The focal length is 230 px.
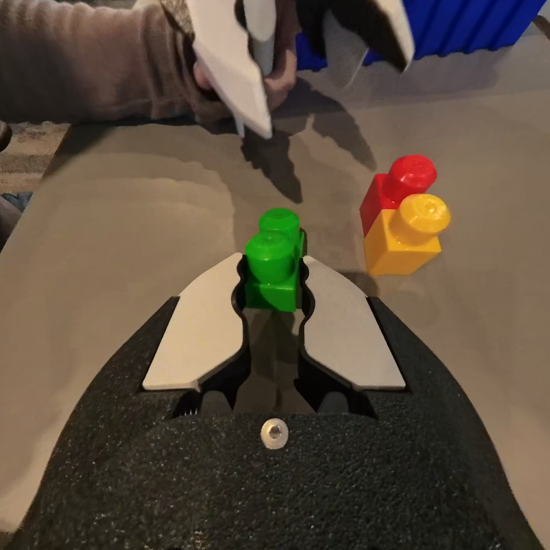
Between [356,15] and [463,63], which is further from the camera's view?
[463,63]

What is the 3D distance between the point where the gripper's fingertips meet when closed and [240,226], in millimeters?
69

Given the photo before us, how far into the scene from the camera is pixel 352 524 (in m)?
0.04

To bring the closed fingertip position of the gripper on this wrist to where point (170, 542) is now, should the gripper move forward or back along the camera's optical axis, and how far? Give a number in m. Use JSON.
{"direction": "back", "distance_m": 0.107}

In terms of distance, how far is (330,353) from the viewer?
2.76 inches

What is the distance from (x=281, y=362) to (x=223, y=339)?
89mm

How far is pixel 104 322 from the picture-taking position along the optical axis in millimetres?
167

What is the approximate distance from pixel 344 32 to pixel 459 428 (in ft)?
0.64

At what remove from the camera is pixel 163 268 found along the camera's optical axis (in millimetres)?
183

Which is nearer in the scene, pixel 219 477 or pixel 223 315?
pixel 219 477

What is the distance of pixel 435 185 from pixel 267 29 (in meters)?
0.18

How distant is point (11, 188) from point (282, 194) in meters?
1.72

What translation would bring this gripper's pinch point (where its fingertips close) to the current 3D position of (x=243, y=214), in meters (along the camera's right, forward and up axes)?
(-0.027, 0.059, 0.043)

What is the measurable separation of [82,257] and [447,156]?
1.113 feet

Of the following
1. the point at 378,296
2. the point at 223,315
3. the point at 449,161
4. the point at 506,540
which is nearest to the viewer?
the point at 506,540

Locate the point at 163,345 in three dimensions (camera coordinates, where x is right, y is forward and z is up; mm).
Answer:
(-35, 73, -22)

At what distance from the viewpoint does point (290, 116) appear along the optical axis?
25.3 cm

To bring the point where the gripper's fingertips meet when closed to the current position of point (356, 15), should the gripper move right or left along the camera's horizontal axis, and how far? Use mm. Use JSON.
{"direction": "right", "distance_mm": 41}

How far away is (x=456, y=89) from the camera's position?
0.26 meters

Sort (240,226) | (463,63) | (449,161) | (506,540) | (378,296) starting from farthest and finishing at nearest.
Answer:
(463,63) → (449,161) → (240,226) → (378,296) → (506,540)

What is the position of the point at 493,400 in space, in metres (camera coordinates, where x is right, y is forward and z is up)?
(0.132, 0.139, -0.076)

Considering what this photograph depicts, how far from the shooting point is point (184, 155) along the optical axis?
234 mm

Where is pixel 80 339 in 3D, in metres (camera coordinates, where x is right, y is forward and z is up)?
(-0.138, 0.163, -0.046)

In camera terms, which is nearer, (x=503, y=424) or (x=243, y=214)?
(x=503, y=424)

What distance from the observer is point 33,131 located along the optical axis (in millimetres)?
1378

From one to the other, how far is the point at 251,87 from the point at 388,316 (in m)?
0.11

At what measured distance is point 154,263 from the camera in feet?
0.61
